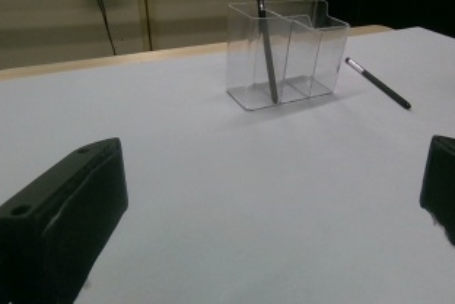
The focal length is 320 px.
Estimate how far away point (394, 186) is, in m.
0.260
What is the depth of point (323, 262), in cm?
19.8
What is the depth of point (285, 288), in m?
0.182
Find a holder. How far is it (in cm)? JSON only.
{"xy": [306, 35], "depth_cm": 32.7}
